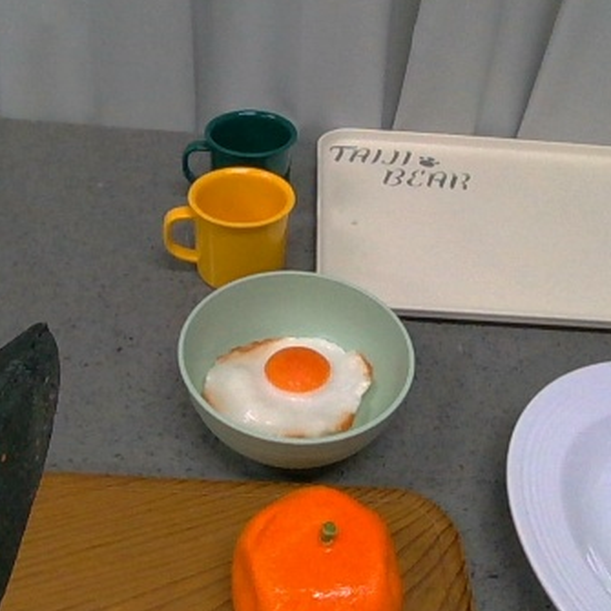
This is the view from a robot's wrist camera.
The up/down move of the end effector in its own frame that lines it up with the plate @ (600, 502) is 26.6 centimeters down.
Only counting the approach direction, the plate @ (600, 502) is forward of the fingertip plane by 18.6 centimeters.
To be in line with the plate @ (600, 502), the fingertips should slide 16.1 centimeters to the right.
